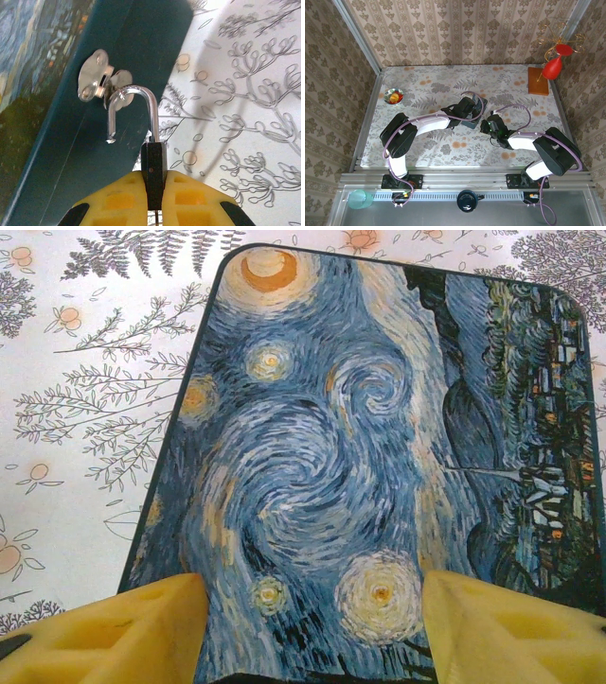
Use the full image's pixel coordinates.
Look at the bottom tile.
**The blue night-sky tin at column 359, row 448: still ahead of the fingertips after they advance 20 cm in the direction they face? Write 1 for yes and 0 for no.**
0

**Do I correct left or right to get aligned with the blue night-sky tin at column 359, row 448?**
Right

